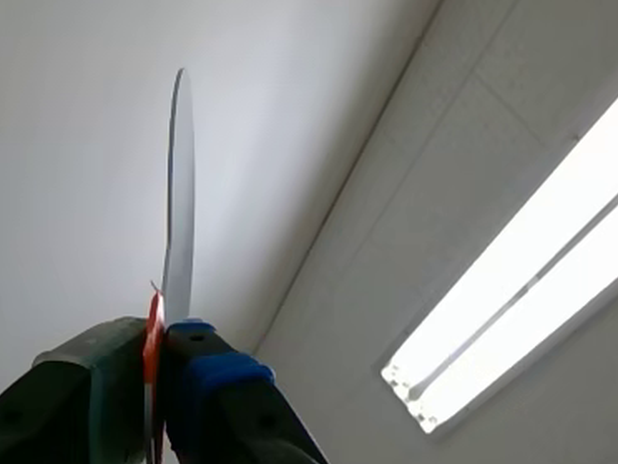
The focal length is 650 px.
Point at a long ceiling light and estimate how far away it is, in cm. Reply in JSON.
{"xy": [559, 248], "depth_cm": 152.8}
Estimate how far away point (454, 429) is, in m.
1.97
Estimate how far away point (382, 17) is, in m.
1.51
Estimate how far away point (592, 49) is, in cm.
133.4
